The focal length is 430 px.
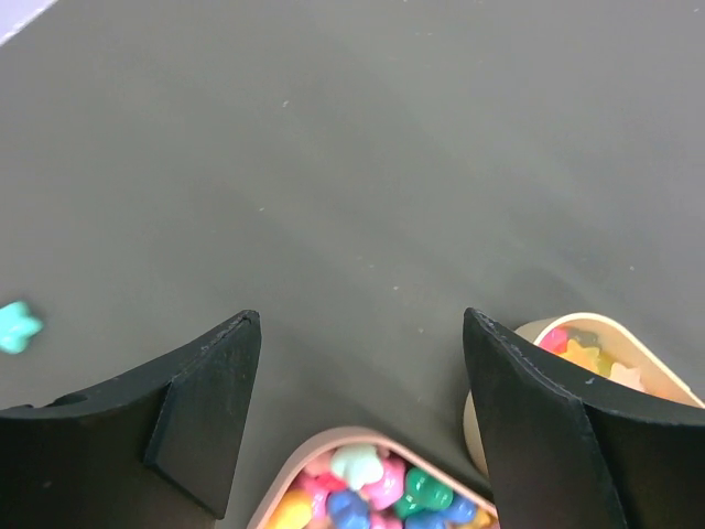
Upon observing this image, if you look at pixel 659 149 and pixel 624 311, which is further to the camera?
pixel 659 149

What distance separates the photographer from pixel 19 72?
0.229 meters

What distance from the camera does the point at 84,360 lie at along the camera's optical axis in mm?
209

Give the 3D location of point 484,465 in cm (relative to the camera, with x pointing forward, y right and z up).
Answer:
(22.6, 6.7, -10.6)

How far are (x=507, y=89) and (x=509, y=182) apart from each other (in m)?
0.067

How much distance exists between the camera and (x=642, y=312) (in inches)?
10.85

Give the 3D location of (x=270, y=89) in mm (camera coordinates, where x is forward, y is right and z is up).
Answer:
(255, -52, 104)

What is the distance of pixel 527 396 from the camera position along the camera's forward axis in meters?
0.091

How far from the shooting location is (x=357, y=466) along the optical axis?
18.9cm

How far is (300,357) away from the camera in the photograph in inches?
9.02

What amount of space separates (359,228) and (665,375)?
182mm

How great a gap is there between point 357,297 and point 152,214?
11.9 cm

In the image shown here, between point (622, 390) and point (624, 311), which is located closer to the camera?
point (622, 390)

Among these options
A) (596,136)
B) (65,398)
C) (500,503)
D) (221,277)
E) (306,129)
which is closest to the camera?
(65,398)

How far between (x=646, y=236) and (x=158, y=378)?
31.2 cm

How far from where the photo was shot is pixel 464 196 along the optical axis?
0.266m

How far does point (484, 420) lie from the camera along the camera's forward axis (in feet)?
0.406

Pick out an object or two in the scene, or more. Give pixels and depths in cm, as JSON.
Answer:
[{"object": "candies", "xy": [375, 485], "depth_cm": 19.5}]
